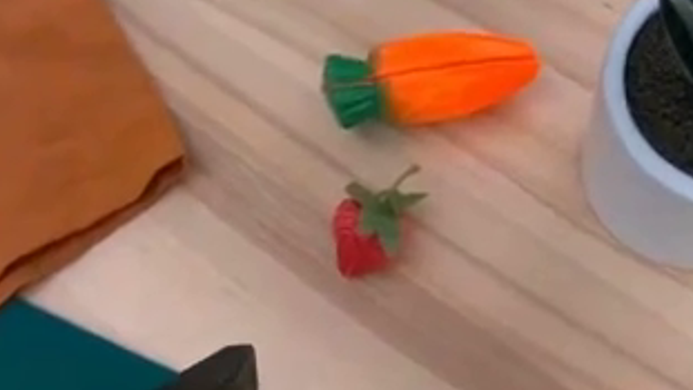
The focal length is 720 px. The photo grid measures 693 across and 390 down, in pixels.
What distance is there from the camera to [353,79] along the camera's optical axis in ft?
1.030

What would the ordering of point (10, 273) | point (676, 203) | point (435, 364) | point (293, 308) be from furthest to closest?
point (10, 273)
point (293, 308)
point (435, 364)
point (676, 203)

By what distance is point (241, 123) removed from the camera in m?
0.353

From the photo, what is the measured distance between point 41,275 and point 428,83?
19.6 centimetres

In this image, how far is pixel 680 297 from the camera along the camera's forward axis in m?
0.286

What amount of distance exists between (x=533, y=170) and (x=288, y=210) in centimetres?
11.1

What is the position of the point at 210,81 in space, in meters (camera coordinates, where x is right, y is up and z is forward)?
(-0.065, 0.054, 0.365)

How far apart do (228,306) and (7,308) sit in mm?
104

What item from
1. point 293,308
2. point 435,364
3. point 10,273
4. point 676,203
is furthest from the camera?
point 10,273

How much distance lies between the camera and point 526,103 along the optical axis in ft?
1.082

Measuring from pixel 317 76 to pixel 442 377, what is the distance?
155mm

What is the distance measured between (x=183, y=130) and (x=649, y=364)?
0.236m

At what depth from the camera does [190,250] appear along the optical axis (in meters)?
0.335

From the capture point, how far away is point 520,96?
1.088 ft

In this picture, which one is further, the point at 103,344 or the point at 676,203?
the point at 103,344

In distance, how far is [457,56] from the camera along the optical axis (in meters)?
0.306

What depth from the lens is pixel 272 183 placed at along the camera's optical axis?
340mm

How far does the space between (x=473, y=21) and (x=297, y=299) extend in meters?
0.156

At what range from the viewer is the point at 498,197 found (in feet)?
1.040

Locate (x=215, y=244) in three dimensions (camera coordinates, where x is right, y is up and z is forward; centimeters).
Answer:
(-5.9, -2.3, 33.5)

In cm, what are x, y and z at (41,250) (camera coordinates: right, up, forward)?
(-14.0, -2.7, 34.6)

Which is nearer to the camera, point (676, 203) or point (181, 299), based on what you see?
point (676, 203)

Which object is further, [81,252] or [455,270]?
[81,252]
